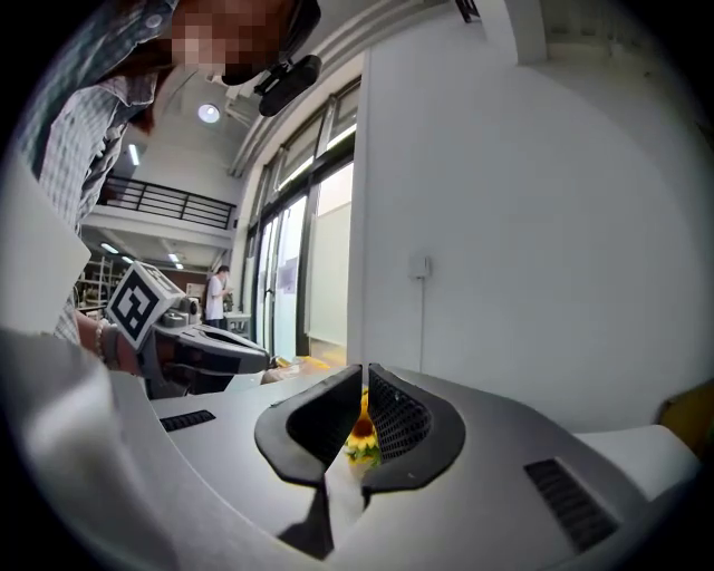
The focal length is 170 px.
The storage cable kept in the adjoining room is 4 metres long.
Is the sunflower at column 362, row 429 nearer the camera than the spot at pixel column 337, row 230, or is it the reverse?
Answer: the sunflower at column 362, row 429
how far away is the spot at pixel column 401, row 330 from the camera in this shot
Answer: approx. 66.0cm
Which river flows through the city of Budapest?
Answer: The Danube.
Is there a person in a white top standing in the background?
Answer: Yes, on the left side.
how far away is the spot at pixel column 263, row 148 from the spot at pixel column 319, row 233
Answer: approx. 336.4cm
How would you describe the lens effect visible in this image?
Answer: Wide-angle fisheye distortion with dark corners.
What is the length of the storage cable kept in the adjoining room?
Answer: The storage cable is 4 metres long.
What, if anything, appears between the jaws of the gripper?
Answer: A yellow sunflower-like object with a dark centre appears between the jaws.
